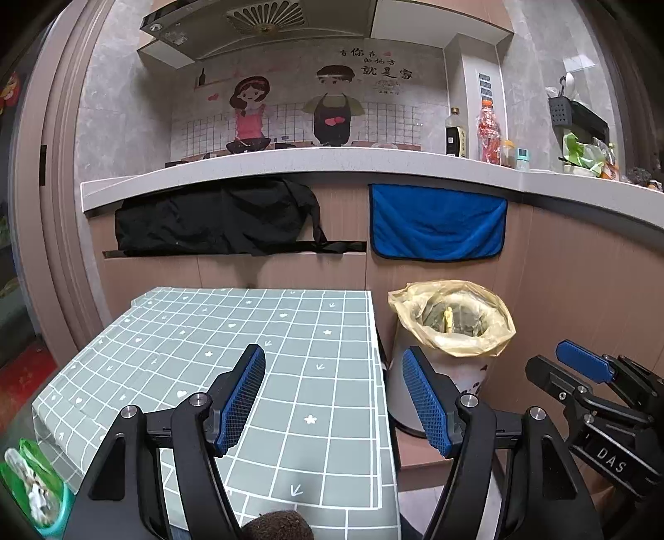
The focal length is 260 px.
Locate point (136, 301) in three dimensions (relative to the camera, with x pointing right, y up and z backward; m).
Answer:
(-0.619, -0.066, -0.627)

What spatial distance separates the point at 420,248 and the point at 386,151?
0.23 m

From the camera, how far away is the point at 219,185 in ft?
1.76

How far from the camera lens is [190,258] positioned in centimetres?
61.5

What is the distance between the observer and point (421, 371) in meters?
0.09

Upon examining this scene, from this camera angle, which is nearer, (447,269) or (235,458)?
(235,458)

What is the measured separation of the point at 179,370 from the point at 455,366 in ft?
1.57

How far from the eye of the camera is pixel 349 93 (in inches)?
35.73

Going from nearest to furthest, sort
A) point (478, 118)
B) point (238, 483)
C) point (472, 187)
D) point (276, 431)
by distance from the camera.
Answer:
point (238, 483), point (276, 431), point (472, 187), point (478, 118)

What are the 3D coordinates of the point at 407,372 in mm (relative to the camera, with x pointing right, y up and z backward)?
(34, -42, -109)

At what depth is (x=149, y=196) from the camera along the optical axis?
55.0 centimetres

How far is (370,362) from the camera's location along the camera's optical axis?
37.7 centimetres

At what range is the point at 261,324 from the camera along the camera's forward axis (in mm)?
481

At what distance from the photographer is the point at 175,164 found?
0.72 m

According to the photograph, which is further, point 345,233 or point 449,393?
point 345,233

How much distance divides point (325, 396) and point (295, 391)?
4.2 centimetres

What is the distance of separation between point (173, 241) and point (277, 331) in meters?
0.39

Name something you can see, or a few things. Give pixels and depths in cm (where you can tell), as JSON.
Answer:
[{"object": "green packet", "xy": [41, 465]}, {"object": "yellow bag", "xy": [489, 345], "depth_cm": 38.2}, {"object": "grey-green grid cloth", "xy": [294, 374], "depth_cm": 35.3}, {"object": "white trash bin", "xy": [402, 401], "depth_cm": 52.0}, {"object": "counter", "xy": [290, 166], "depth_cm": 50.2}, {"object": "black cloth", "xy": [215, 220], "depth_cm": 55.4}]
